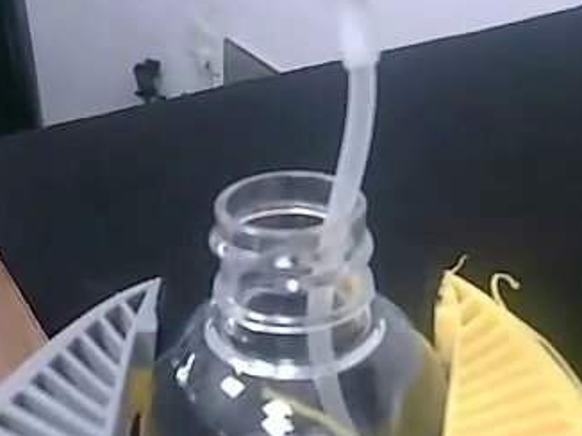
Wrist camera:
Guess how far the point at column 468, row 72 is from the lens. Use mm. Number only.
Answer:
659
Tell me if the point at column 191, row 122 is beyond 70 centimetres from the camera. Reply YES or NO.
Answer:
NO.
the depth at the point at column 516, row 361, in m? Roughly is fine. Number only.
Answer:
0.11
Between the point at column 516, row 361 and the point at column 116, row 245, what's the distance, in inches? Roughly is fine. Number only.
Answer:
14
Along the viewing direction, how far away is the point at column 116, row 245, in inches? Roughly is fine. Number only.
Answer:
17
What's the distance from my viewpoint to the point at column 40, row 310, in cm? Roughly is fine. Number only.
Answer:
38
